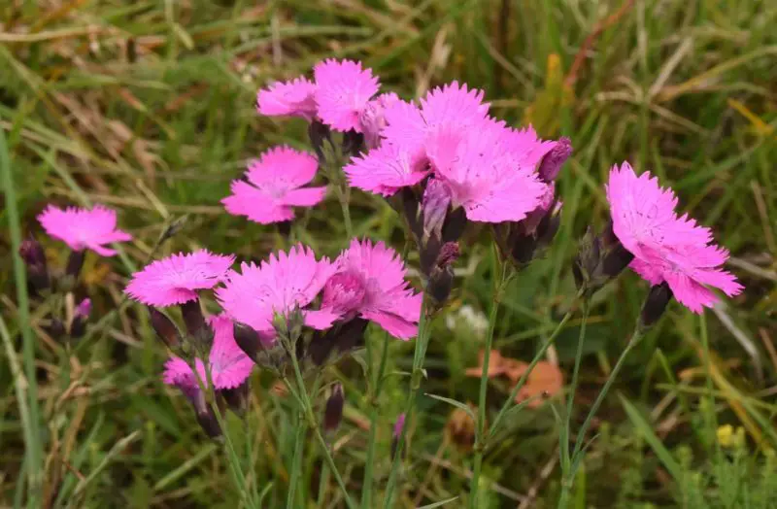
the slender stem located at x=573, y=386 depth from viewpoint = 10.0 in
